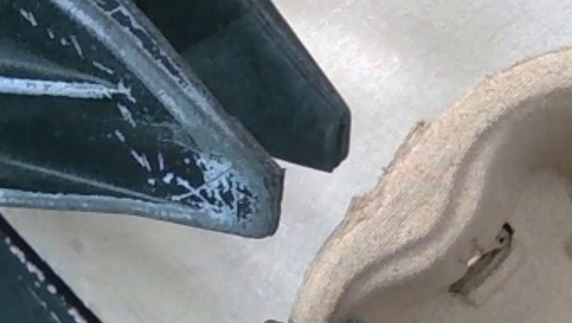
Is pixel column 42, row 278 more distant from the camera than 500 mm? nope
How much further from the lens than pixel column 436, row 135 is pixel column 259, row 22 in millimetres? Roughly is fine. 22 mm
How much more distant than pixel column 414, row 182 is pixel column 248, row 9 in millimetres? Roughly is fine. 23 mm
